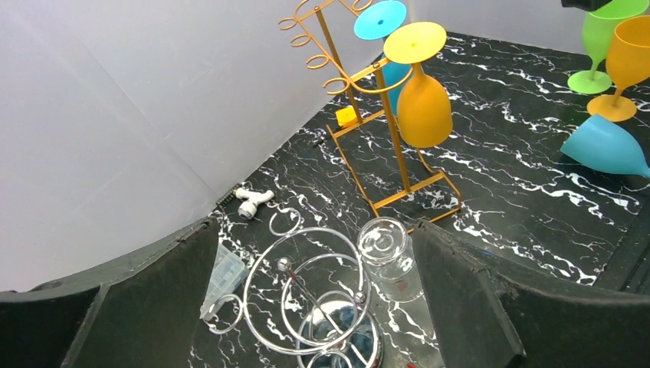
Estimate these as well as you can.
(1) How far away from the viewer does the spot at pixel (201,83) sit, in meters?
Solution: Approximately 0.689 m
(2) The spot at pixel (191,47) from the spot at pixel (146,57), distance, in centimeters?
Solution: Approximately 8.7 cm
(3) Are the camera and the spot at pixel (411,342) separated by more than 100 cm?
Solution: No
